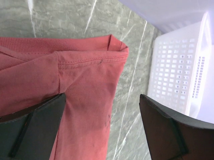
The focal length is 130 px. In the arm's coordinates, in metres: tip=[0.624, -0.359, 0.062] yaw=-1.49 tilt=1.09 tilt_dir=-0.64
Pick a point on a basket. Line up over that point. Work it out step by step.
Basket: at (177, 76)
Going straight down, the gripper lands at: (85, 92)
Offset right in the picture ≈ 0.189 m
Offset up in the picture ≈ 0.009 m
Picture right, in the arm's axes = (cos(yaw), sin(yaw)) = (cos(-1.49), sin(-1.49)) = (0.081, -0.997)
Picture up, in the arm's axes = (-sin(yaw), cos(yaw)) = (0.997, 0.081)
Move = offset right · picture right + offset up · picture up = 0.189 · (0.081, -0.997) + 0.009 · (0.997, 0.081) = (0.024, -0.188) m
Target = tip + move = (0.624, -0.359) + (0.024, -0.188) = (0.648, -0.547) m
Distance to move = √(0.024² + (-0.188)²) = 0.190 m
Lined up to begin with (within 0.02 m)? 0.190 ≥ 0.02, so no
